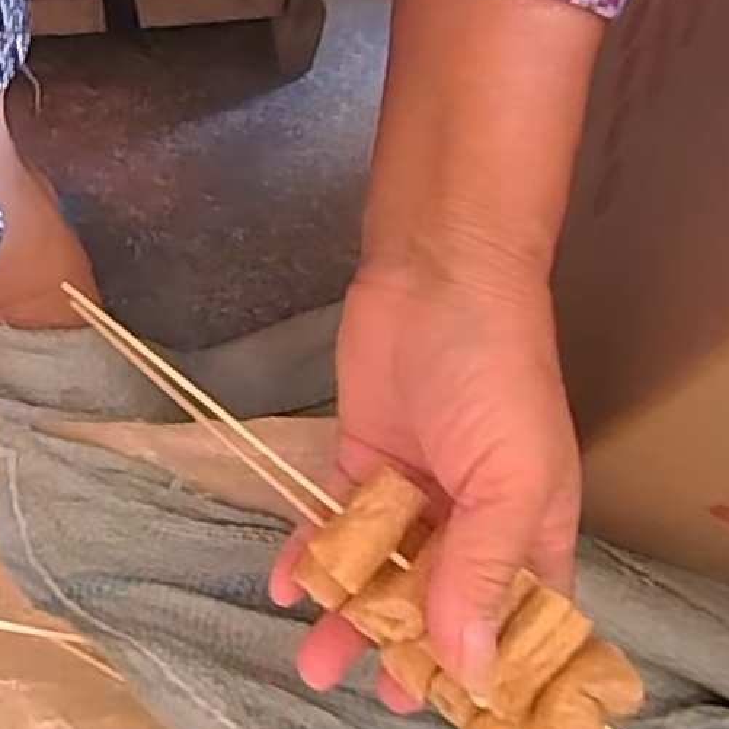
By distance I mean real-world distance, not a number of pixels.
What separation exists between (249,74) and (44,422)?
0.292 metres

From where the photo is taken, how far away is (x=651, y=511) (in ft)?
1.335

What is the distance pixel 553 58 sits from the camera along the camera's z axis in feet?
0.864

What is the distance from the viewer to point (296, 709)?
366mm

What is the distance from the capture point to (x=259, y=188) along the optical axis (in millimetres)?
512

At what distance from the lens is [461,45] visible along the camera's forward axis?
26.5 cm

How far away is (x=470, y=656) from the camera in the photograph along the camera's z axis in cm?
26.3

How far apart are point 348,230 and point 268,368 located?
110 mm

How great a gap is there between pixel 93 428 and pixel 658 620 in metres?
0.236

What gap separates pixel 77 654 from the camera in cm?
38.5

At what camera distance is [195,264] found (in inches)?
19.08

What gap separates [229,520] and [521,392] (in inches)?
6.35

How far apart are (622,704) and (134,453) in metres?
0.193

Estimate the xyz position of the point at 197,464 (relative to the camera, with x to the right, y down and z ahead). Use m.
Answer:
(-0.072, 0.040, 0.369)

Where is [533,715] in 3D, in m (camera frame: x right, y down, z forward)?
(0.042, 0.095, 0.277)

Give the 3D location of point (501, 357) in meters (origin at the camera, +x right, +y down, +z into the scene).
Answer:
(0.035, -0.004, 0.259)

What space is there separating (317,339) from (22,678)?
0.205 m

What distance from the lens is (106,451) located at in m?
0.358
